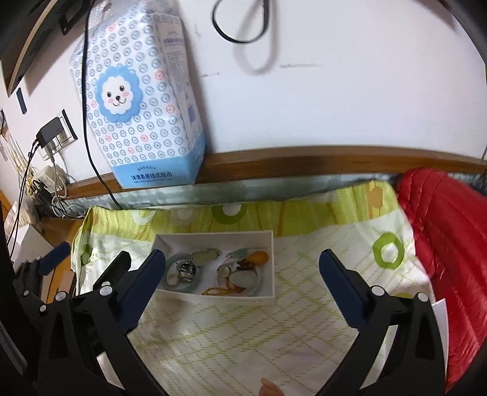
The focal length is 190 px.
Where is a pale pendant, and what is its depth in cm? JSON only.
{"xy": [204, 256], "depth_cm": 28.0}
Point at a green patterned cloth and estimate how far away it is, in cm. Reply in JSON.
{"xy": [237, 329], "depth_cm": 20.0}
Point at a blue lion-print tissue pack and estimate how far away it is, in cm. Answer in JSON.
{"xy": [137, 100], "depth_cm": 17.1}
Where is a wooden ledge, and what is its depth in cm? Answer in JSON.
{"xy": [335, 157], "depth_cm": 25.5}
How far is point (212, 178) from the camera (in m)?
0.307
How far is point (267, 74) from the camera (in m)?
0.218
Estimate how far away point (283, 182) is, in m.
0.333
